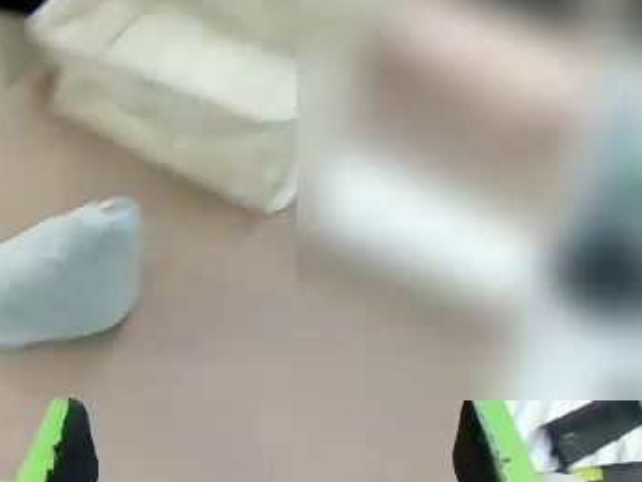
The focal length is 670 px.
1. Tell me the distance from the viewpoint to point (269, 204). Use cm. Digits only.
65.0
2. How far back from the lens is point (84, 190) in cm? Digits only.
63.6
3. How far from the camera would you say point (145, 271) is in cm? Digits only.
61.0
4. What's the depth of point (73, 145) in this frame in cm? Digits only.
65.7
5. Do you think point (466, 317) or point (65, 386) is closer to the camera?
point (65, 386)
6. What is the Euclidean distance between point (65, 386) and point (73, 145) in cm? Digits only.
25.5
